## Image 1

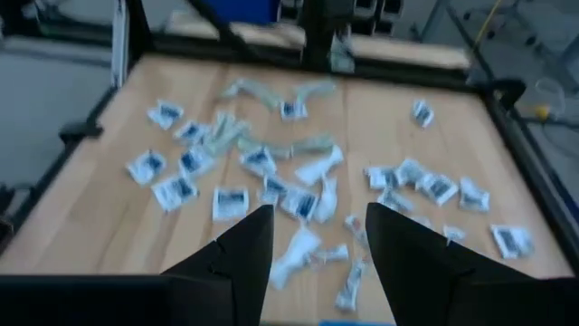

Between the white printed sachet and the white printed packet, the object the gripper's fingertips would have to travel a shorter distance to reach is the white printed sachet.
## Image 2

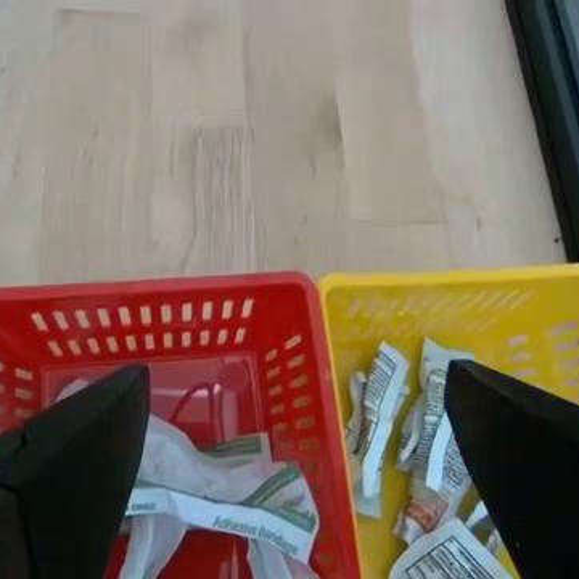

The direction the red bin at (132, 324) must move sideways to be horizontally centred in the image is right.
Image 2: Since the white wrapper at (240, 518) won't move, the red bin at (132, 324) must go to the right in the image to meet it.
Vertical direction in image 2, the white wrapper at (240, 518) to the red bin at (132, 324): up.
